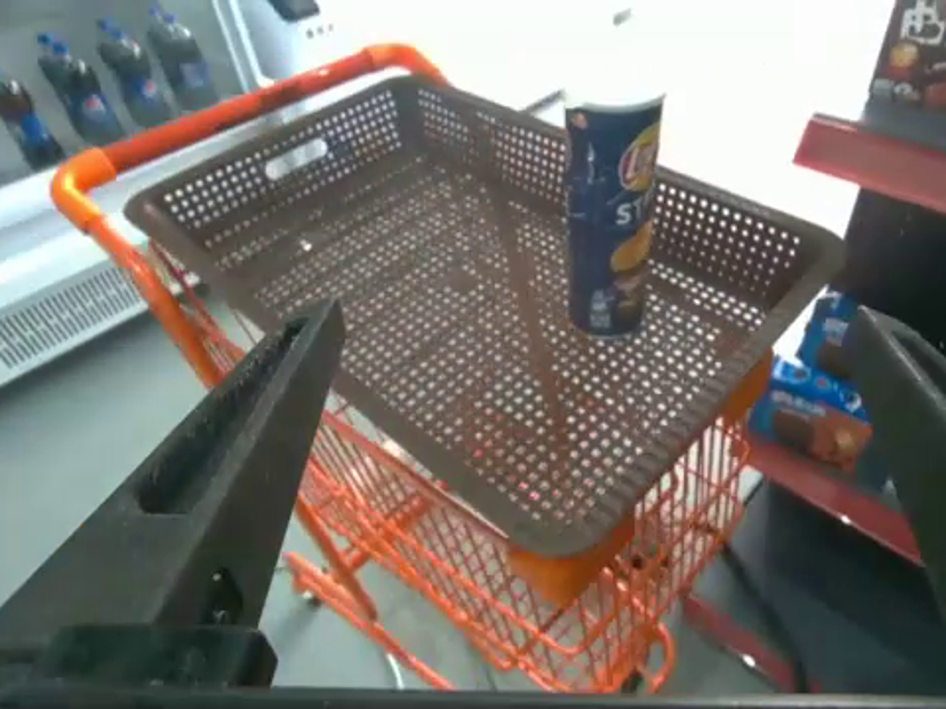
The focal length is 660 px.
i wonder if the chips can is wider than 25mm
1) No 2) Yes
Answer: 2
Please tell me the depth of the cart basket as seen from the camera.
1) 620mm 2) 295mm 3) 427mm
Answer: 1
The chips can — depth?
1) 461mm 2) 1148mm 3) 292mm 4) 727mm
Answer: 1
